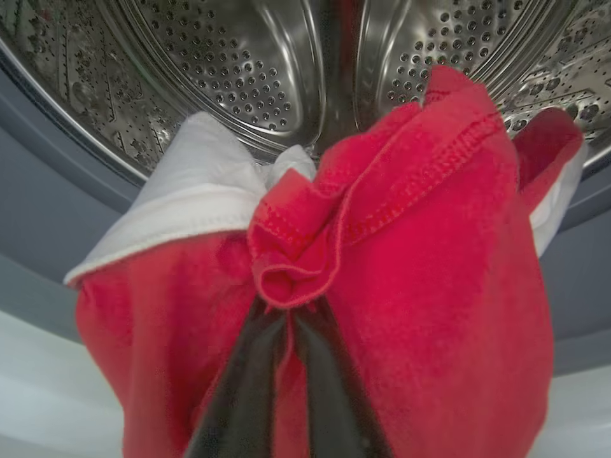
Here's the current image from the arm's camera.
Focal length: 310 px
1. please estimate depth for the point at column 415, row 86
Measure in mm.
392 millimeters
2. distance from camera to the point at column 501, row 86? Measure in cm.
36.3 centimeters
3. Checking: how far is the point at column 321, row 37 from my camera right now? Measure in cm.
36.9 centimeters
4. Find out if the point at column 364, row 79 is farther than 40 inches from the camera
no
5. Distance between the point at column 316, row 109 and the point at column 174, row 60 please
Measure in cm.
19.0 centimeters
